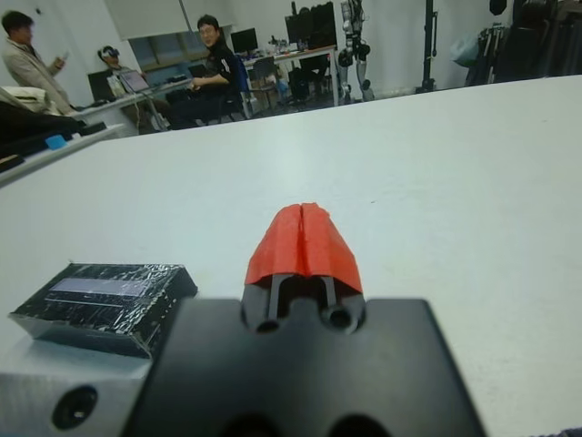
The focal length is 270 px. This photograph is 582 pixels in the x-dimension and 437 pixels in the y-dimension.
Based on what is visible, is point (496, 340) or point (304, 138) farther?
point (304, 138)

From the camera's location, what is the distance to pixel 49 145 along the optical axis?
2.639 feet

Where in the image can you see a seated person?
(215, 64)

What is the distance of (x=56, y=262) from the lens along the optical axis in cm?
27.5

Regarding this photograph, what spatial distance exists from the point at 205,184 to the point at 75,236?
0.161 meters

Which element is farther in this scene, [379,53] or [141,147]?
[379,53]

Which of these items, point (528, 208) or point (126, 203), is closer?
point (528, 208)

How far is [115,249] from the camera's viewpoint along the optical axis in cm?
27.3

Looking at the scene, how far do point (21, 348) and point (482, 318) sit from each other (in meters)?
0.300

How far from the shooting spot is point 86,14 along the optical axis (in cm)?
233.9

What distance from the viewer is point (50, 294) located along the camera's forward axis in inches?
7.60

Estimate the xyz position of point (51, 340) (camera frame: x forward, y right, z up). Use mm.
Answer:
(185, -173, -73)

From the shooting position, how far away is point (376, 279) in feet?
0.583

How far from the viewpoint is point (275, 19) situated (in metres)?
2.783

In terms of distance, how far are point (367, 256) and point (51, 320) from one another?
8.40 inches

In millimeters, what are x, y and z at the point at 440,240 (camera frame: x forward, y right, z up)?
(196, 102, -4)

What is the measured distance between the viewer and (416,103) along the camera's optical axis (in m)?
0.488

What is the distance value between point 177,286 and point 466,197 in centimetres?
24.0
